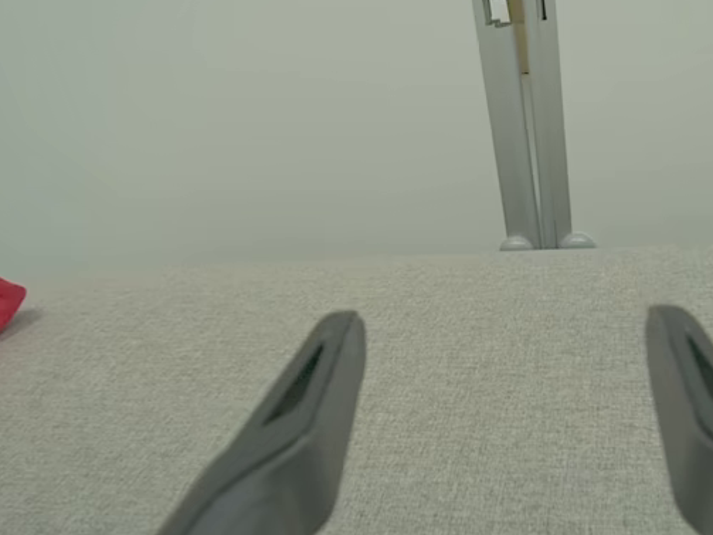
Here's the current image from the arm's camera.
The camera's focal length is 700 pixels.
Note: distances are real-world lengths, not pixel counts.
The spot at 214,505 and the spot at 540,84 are 67.1 cm apart.
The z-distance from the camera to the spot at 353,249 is 84.9 cm.
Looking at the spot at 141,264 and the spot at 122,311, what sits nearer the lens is the spot at 122,311.
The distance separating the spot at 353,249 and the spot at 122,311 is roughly 38.5 cm.
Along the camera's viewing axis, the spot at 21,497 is 33.6 cm out.
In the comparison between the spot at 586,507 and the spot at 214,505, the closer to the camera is the spot at 214,505.
